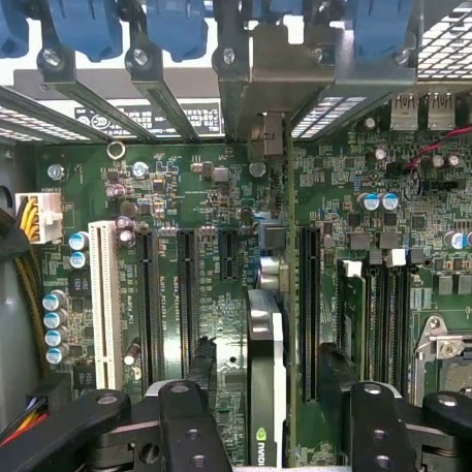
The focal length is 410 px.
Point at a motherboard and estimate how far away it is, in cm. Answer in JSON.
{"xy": [207, 214], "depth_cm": 20.6}
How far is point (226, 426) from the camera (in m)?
0.215
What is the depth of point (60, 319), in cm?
20.1
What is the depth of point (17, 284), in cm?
19.6
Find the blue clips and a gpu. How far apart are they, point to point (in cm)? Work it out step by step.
Blue clips: pixel (177, 18), depth ~ 8.1 cm
Gpu: pixel (264, 389), depth ~ 13.2 cm
Difference in the image plane ~ 9.7 cm
Depth difference = 13.2 - 8.1 = 5.1 cm
Distance = sqrt(difference in the image plane**2 + depth difference**2) = sqrt(9.7**2 + 5.1**2) = 11.0 cm
